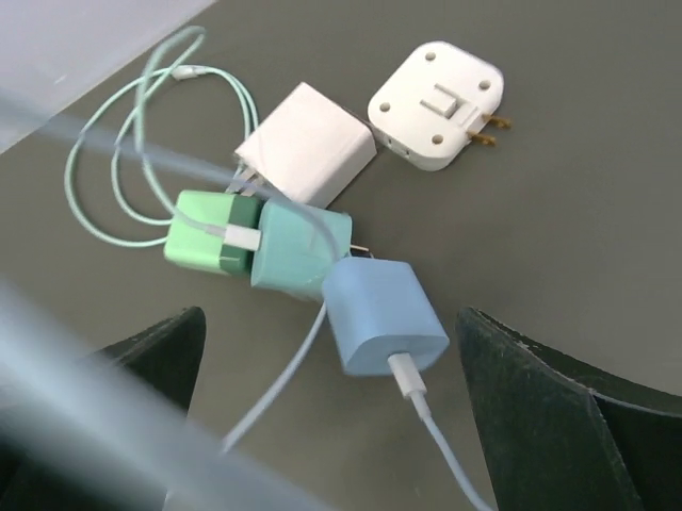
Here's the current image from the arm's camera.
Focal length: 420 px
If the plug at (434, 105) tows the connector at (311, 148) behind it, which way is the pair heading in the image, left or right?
right
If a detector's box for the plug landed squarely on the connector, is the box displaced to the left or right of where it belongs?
left
